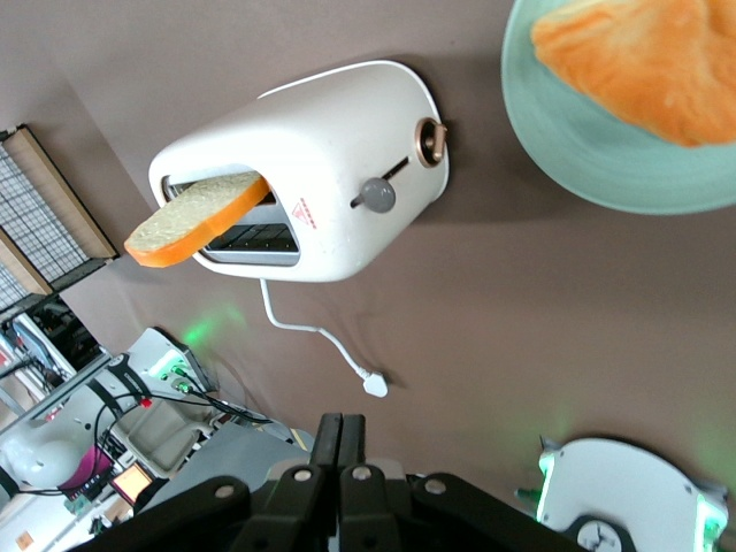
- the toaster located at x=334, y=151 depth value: 28.0 centimeters
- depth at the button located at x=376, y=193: 27.8 centimeters
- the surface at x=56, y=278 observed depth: 100.1 centimeters
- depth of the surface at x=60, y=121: 76.1 centimeters
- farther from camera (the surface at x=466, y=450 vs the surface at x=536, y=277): the surface at x=466, y=450
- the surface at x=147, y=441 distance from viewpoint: 209.2 centimeters
